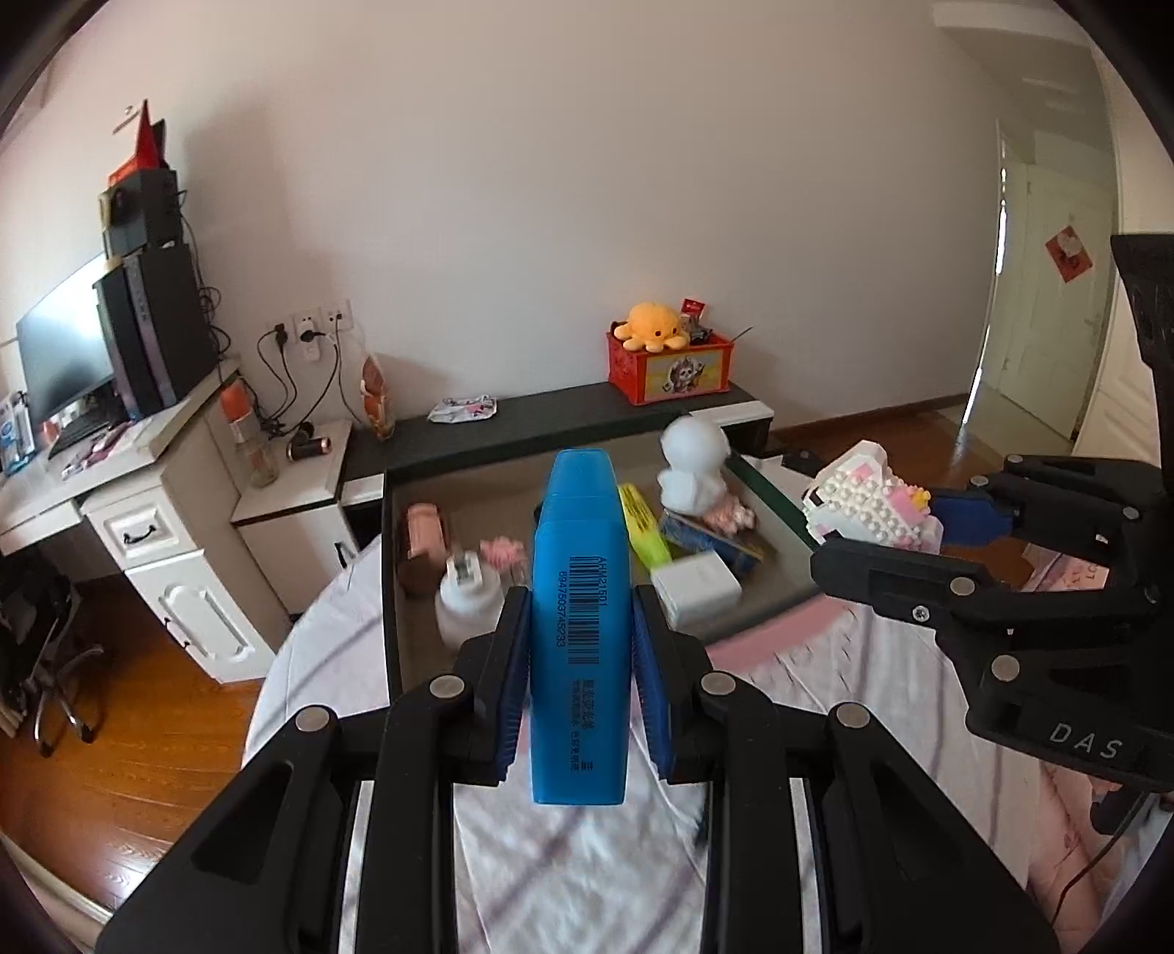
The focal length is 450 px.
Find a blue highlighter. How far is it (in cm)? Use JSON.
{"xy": [580, 607], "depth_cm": 10.6}
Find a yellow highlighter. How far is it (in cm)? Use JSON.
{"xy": [646, 538], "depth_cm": 32.9}
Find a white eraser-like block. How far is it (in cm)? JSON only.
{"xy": [698, 588], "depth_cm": 28.0}
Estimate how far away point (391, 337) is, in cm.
112.8
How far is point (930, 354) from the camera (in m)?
1.91
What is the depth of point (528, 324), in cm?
124.0
